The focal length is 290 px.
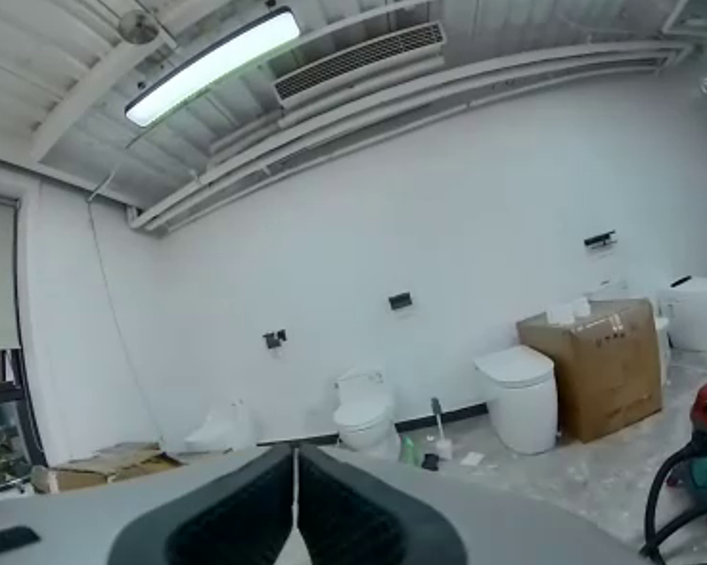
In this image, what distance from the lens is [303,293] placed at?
2522mm

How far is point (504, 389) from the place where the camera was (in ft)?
4.936

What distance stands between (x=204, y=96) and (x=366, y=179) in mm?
1511

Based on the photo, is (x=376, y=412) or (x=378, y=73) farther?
(x=378, y=73)

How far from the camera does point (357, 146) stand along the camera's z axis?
2511 millimetres

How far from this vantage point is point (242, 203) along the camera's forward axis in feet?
8.882

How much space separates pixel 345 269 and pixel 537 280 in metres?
1.578

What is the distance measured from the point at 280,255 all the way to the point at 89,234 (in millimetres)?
1770

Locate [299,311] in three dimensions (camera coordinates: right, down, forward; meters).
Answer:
(-0.469, 0.254, 2.511)

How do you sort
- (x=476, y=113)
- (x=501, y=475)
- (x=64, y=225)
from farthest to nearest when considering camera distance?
1. (x=476, y=113)
2. (x=64, y=225)
3. (x=501, y=475)

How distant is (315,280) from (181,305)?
4.951ft

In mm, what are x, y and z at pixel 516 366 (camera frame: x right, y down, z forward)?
(985, 483, 1637)

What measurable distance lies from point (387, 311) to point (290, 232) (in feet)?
3.683

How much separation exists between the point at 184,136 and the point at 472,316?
286.3cm

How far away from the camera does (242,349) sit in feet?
8.353

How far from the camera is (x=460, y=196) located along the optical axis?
2401 millimetres

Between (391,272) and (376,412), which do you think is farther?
(391,272)

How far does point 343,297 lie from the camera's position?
8.102 ft

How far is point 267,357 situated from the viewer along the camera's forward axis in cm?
251.0

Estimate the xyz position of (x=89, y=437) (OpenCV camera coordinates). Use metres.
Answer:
(-1.823, 1.104, 1.343)

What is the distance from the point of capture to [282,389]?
2461 millimetres

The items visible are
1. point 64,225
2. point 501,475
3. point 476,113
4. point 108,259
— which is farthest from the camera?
point 476,113

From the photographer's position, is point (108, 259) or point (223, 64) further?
point (108, 259)
